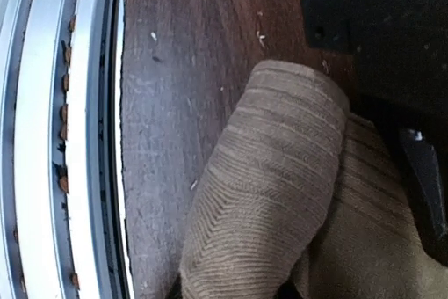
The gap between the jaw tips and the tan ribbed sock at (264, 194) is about 39 mm.
